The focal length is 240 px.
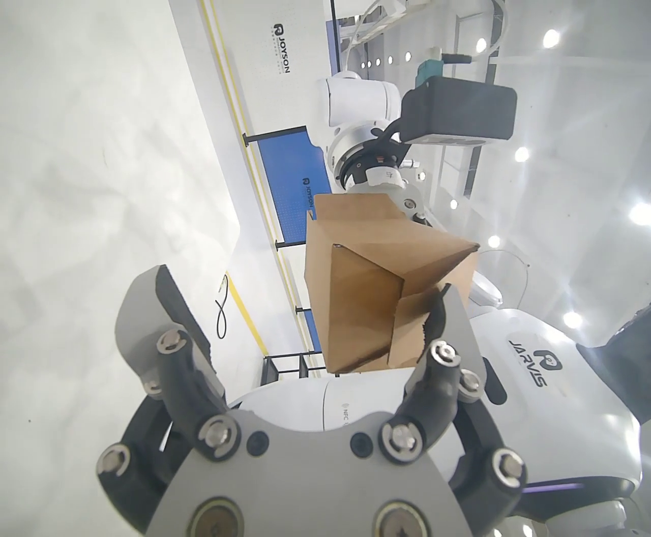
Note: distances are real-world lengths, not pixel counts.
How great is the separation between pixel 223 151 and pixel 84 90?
2269 mm

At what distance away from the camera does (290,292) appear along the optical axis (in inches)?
154.47

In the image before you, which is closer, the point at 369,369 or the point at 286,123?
the point at 369,369

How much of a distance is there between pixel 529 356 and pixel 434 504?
0.387m

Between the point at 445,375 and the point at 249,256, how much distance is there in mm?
2515

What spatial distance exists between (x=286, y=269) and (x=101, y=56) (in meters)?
3.756

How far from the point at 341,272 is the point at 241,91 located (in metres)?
3.110

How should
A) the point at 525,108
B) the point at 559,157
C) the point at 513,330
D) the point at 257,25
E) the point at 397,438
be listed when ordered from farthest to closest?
the point at 525,108 > the point at 559,157 > the point at 257,25 > the point at 513,330 > the point at 397,438

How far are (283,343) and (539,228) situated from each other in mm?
4251

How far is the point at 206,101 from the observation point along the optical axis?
202.1 cm

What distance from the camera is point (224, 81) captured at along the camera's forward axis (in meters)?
2.377

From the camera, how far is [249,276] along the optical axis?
2.434m

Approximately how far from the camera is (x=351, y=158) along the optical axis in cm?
24.0

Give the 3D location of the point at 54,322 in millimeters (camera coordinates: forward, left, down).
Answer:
(193, 219, 42)

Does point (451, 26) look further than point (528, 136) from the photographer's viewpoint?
Yes

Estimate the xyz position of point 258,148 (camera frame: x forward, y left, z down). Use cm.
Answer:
(286.9, 62.5, -148.8)

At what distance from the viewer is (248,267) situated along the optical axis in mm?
2443

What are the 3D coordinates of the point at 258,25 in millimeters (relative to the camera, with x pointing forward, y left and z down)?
(2120, 493, -2307)

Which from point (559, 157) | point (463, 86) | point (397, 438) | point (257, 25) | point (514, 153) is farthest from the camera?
point (514, 153)

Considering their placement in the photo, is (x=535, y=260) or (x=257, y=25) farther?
(x=535, y=260)

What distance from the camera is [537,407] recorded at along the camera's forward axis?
0.275 meters

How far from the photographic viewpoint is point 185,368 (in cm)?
7.4

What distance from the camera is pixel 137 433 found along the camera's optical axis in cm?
7.1
